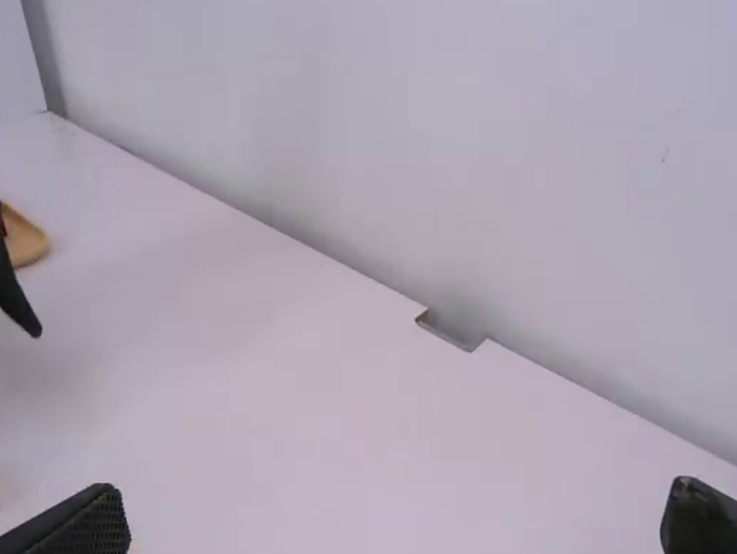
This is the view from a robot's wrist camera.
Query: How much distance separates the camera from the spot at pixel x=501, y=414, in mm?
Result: 432 millimeters from the camera.
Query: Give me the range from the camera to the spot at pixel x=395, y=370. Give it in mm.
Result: Roughly 465 millimeters from the viewpoint.
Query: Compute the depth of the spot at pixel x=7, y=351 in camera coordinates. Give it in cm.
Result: 44.2 centimeters from the camera.
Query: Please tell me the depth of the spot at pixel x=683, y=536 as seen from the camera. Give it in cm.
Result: Around 8.4 centimeters.
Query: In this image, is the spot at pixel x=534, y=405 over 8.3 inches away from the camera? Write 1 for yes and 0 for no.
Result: 1
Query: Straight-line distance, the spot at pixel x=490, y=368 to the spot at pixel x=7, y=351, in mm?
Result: I'd say 392 millimeters.
